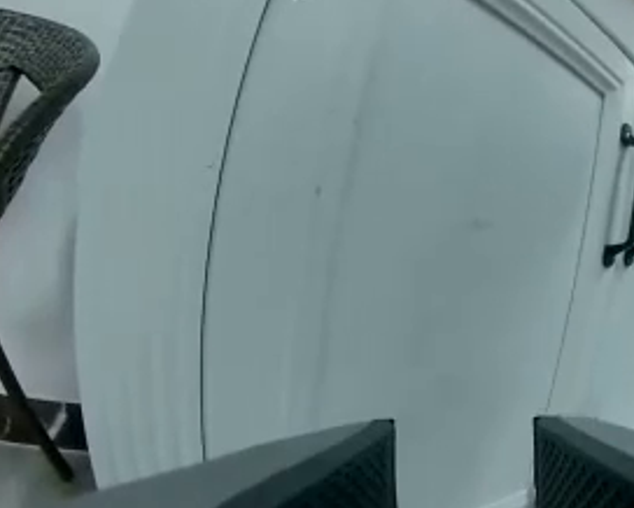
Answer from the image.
[request] how far point (x=560, y=101) from point (x=546, y=502)
(Unit: inches) Tell me briefly.
[reply] It comes to 9.3 inches.
[request] Work out whether point (x=217, y=71) or point (x=376, y=192) is the more distant one. Tell me briefly.
[reply] Point (x=376, y=192) lies farther out.
[request] depth from camera for point (x=546, y=502)
(Unit: inches) Tell me briefly.
[reply] It's roughly 3.2 inches from the lens.
